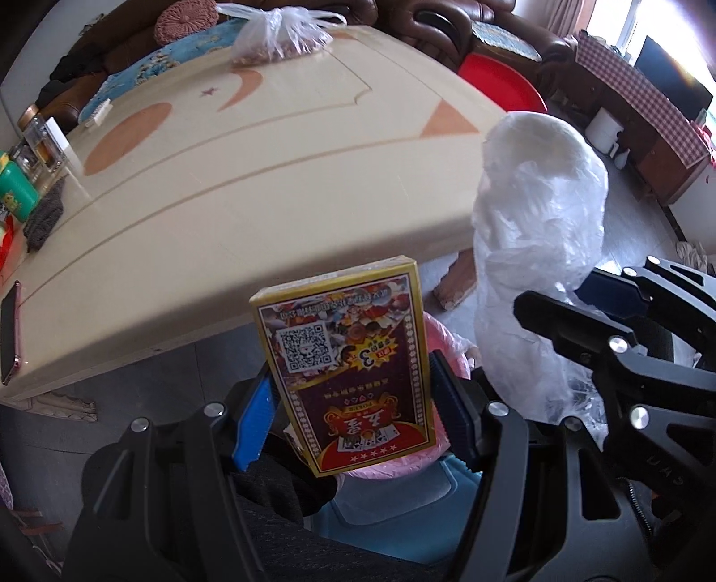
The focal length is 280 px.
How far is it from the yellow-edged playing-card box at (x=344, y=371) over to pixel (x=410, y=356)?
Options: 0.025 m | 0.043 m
0.025 m
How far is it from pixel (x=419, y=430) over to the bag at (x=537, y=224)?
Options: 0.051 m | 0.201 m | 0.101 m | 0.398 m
0.101 m
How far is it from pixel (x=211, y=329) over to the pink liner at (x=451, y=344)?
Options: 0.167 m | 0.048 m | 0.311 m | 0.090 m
0.311 m
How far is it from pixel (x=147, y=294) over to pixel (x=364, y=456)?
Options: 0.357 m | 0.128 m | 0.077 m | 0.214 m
0.214 m
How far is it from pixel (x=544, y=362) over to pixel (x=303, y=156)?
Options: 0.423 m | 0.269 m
0.269 m
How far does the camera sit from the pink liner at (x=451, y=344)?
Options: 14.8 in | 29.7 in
14.8 in
